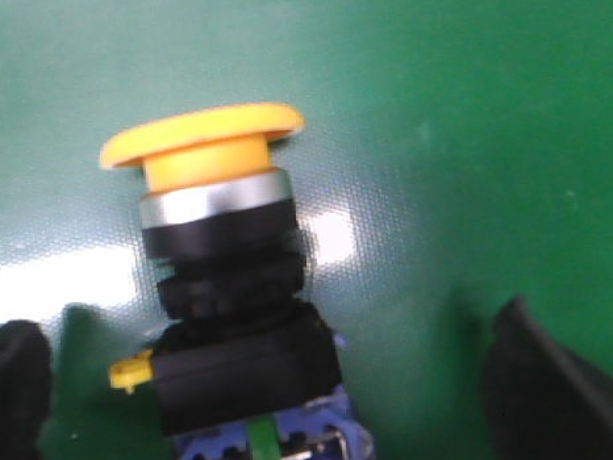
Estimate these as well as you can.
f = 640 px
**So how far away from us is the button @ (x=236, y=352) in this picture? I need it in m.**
0.113 m

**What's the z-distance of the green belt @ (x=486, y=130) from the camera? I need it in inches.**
6.0 in

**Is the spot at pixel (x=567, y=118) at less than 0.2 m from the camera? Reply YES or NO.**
YES

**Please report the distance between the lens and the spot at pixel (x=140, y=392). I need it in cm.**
14.2 cm

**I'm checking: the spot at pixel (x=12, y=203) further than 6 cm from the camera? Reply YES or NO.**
YES

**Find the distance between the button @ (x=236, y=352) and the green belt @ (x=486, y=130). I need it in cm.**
8.0 cm

